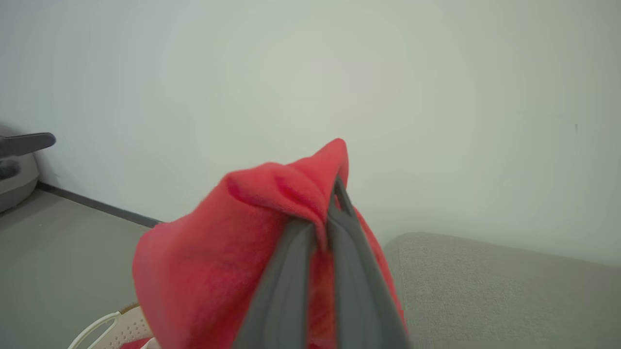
### Where along the depth axis is point x=530, y=307, counting from the camera? Tell me briefly.
I'd estimate 30.3 centimetres.

### Where along the depth axis is point x=246, y=135, counting from the camera? Tell me briefly.
I'd estimate 59.5 centimetres.

### Where along the depth axis is point x=182, y=42, counting from the camera? Tell me briefly.
I'd estimate 53.8 centimetres.

### Where along the depth axis is point x=318, y=103, counting from the camera? Tell me briefly.
I'd estimate 50.6 centimetres.

### Where along the depth axis is point x=562, y=261, counting from the camera? Tell me briefly.
I'd estimate 38.9 centimetres.

### Where along the depth axis is point x=416, y=302, counting from the camera? Tell me briefly.
I'd estimate 33.1 centimetres.

### If I'm looking through this camera, how far away is point x=117, y=334? Tell me briefly.
Roughly 45.5 centimetres from the viewpoint.

